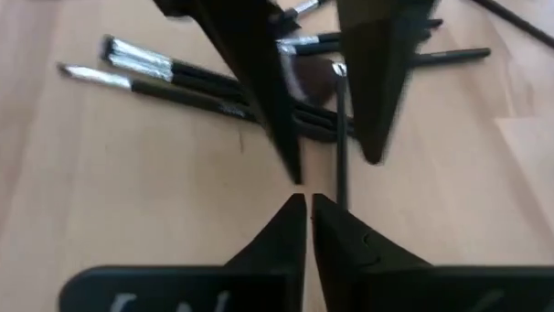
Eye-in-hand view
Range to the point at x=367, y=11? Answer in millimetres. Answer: 93
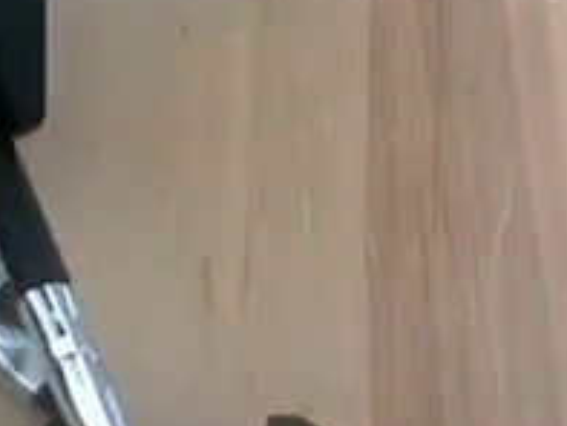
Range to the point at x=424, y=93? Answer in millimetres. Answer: 155
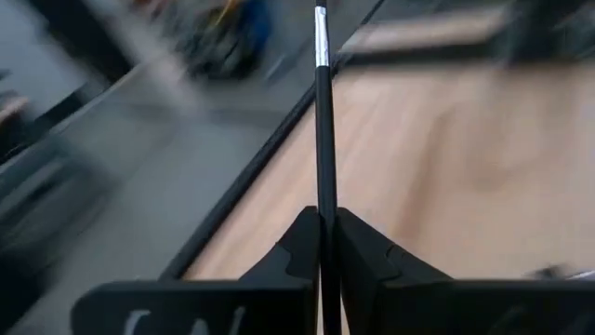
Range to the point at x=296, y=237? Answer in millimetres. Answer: 79
